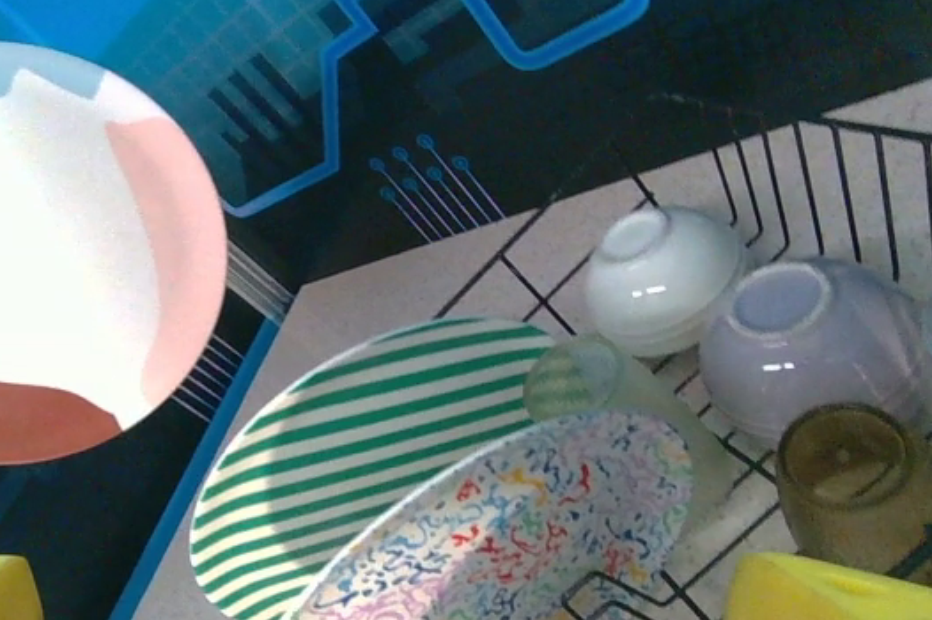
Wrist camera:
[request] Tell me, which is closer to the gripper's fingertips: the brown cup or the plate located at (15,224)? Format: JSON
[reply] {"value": "brown cup"}
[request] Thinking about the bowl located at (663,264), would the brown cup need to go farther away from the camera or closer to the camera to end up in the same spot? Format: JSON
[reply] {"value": "farther"}
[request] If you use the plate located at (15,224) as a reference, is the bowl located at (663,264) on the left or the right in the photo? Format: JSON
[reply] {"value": "right"}
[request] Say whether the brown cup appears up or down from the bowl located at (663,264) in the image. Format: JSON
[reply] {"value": "down"}
